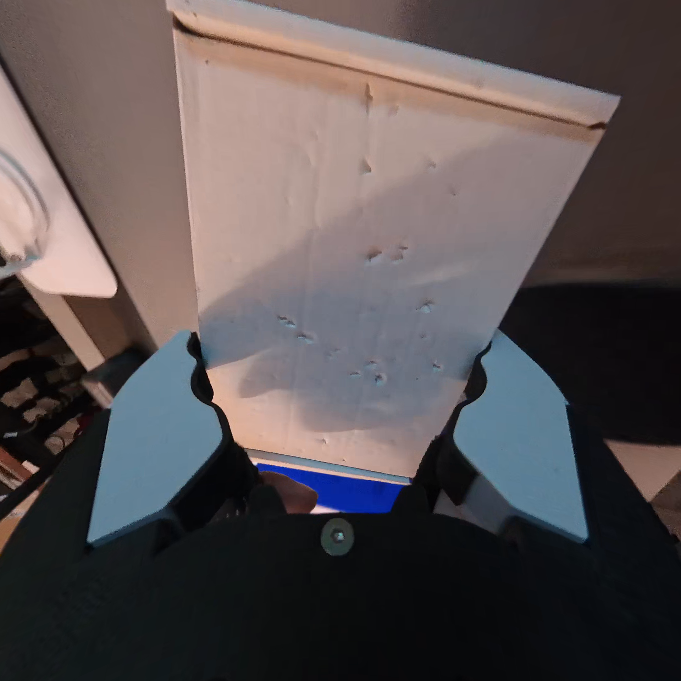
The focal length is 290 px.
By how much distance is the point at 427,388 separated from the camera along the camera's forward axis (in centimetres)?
11.0

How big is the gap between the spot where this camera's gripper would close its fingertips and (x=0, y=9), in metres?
0.344

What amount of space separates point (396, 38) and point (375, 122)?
142 mm

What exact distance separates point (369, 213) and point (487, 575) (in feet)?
0.271

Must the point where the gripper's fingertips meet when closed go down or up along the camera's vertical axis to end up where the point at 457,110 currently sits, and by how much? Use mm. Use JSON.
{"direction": "up", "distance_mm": 45}

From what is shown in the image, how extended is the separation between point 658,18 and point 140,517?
0.264m

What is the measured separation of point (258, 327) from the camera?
102mm

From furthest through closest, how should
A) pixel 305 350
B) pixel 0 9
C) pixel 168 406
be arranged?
pixel 0 9 → pixel 305 350 → pixel 168 406

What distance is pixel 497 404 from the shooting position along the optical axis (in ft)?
0.263

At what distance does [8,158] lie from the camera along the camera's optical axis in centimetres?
27.6

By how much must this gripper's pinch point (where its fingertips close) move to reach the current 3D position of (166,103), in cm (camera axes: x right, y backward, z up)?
(-12.7, -6.6, 16.4)

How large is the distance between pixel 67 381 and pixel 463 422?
2.708 meters

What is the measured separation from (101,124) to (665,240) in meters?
0.410

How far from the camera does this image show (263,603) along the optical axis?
42 mm

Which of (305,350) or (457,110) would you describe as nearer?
(457,110)

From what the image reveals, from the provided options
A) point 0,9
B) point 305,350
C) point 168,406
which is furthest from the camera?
point 0,9

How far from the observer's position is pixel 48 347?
6.130 ft

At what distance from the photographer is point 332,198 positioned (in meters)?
0.080

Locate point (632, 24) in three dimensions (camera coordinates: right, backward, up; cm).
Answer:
(13.3, -13.0, 14.4)

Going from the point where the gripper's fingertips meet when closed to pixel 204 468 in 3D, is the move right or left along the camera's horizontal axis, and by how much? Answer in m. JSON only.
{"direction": "left", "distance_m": 0.030}

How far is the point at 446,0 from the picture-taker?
143 millimetres

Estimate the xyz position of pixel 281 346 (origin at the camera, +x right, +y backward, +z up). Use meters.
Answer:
(-0.022, -0.105, -0.002)

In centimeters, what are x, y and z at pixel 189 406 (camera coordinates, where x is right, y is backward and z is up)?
(-4.2, -8.0, -1.8)

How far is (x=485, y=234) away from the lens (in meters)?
0.082

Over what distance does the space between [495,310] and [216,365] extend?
10.3cm
